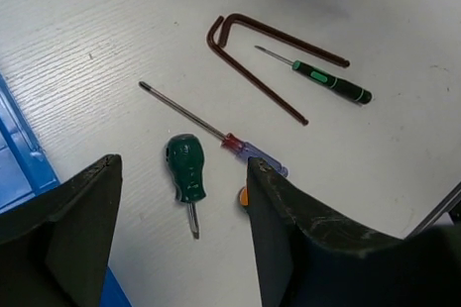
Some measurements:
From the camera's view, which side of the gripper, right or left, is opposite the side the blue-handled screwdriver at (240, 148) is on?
Left.

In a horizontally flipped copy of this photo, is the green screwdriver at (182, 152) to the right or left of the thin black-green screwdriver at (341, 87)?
Right.

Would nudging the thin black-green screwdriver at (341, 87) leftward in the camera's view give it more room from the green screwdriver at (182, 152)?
No.

